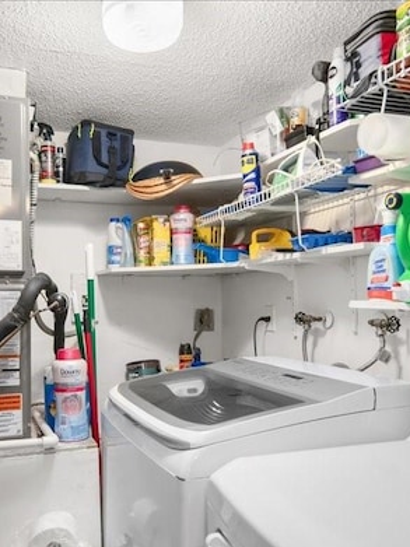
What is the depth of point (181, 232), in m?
2.381
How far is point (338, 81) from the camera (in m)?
1.588
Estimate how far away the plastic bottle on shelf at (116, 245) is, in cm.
254.7
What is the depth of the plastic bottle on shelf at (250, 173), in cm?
198.2
